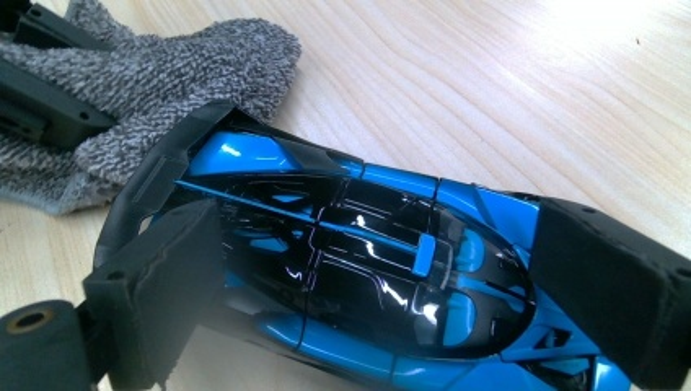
Q1. What's the depth of pixel 442,212 in this frame?
A1. about 9.9 cm

Q2. Can you tell how far pixel 347,333 is from the camera?
A2. about 8.8 cm

Q3. At what distance from the camera does pixel 28,109 appear?
A3. about 11.9 cm

Q4. please estimate depth for pixel 613,311
A4. about 6.2 cm

Q5. Along the optical axis, what's the offset from pixel 59,282 to pixel 497,33?
A5. about 5.7 cm

Q6. How far into the scene is pixel 305,191, counting from the camera?
A6. about 10.4 cm

